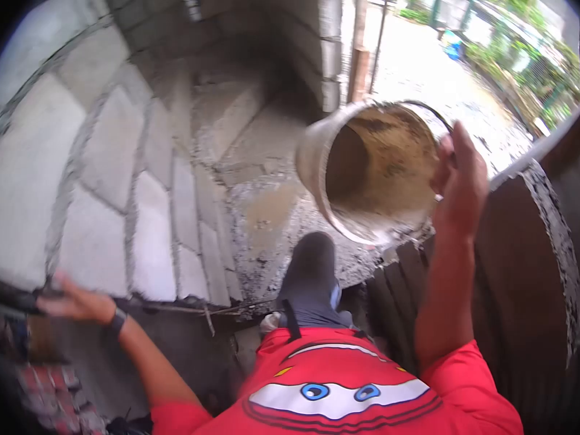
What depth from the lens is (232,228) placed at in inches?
52.79

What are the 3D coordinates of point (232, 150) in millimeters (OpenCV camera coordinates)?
(-344, -396, 1260)

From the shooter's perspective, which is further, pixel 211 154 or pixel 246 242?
pixel 246 242

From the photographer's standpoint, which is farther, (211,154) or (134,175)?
(211,154)

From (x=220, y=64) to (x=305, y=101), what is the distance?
645 millimetres

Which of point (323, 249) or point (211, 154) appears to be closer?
point (323, 249)

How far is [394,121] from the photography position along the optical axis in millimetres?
463

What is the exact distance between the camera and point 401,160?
569mm

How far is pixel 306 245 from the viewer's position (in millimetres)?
648

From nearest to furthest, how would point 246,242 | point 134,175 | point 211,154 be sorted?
point 134,175 < point 211,154 < point 246,242

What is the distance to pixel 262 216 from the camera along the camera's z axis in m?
1.369

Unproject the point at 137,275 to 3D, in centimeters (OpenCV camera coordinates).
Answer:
(-37.8, 14.1, 44.3)

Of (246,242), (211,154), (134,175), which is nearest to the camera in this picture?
(134,175)

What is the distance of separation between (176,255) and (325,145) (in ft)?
1.927

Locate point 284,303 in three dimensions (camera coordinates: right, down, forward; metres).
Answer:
(-0.015, 0.213, 0.521)

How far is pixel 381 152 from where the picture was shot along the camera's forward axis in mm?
648

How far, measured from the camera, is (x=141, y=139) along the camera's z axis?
569mm

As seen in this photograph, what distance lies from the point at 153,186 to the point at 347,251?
1.215 meters

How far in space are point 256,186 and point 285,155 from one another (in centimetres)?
27.9

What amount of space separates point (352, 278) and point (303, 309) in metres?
0.729

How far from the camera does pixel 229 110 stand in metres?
1.190

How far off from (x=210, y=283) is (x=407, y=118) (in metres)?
0.885

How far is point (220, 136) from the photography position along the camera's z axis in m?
1.210
